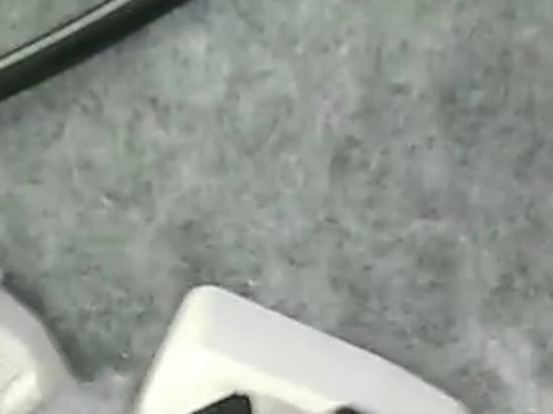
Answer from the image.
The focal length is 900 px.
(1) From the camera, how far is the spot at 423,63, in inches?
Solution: Its depth is about 4.3 in.
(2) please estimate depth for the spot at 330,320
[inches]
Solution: 4.9 in.
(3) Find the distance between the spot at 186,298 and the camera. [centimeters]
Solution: Approximately 12.4 cm.
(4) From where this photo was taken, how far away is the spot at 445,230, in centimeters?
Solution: About 11.8 cm from the camera.
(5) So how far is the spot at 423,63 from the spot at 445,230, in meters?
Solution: I get 0.022 m.
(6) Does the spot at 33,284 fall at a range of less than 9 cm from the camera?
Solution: nope
